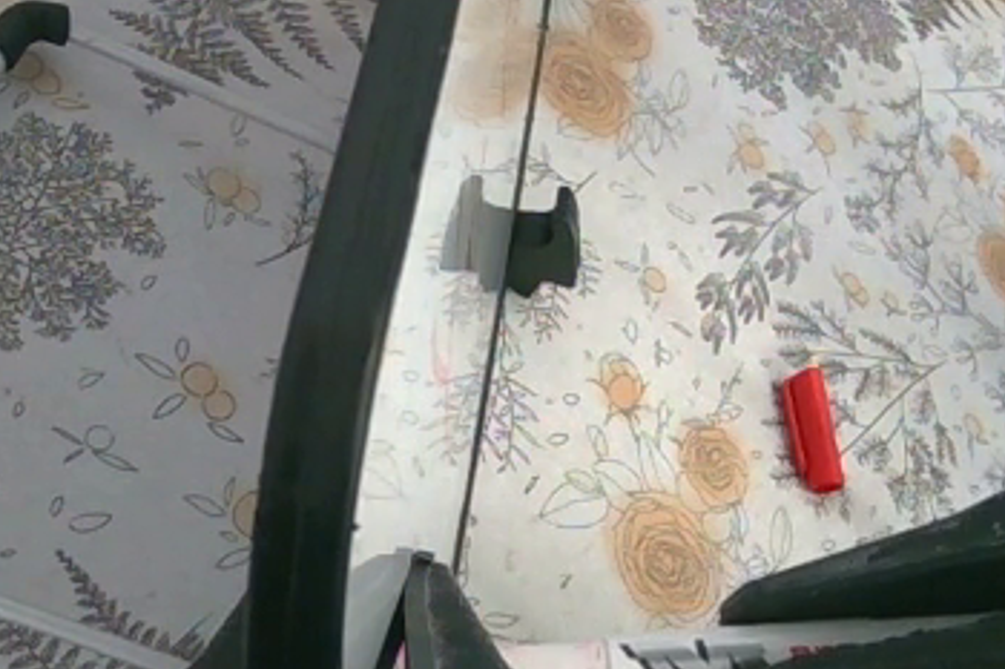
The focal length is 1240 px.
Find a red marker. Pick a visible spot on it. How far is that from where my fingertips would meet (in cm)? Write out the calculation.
Where the fingertips would meet: at (357, 586), depth ≈ 14.9 cm
Red marker: at (805, 409), depth ≈ 39.9 cm
Ahead = object depth - fingertip depth = 39.9 - 14.9 = 25.0 cm
Right of the fingertips ≈ 14.1 cm
Down from the fingertips ≈ -2.6 cm
Distance = √(ahead² + right² + down²) = √(25.0² + 14.1² + (-2.6)²) = 28.8 cm
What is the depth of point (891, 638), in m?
0.20
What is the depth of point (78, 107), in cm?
31.9
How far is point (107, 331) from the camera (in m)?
0.30
